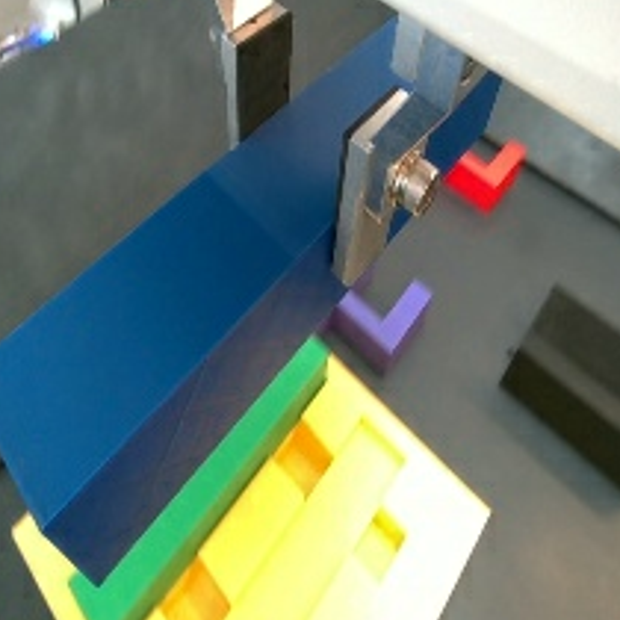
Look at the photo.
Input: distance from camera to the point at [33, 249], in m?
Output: about 0.376 m
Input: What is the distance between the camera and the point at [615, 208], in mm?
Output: about 535 mm
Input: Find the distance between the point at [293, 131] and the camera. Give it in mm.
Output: about 163 mm
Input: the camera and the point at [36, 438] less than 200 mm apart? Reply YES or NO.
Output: YES
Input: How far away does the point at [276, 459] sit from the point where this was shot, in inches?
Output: about 14.1 in
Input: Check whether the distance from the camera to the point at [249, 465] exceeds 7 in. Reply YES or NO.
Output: YES
